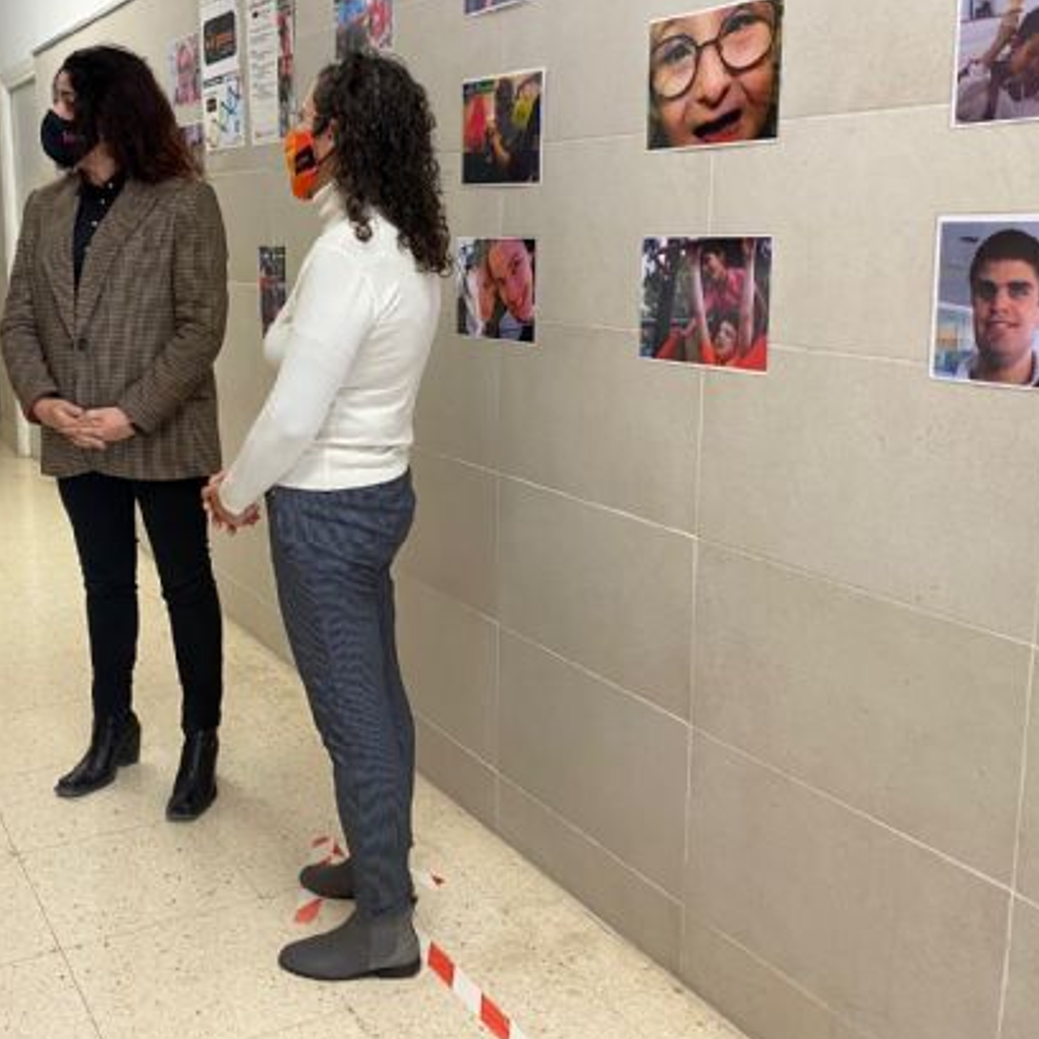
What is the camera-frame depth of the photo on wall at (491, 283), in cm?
228.9
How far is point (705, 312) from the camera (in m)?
1.80
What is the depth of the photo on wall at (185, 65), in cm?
375.3
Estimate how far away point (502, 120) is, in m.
2.23
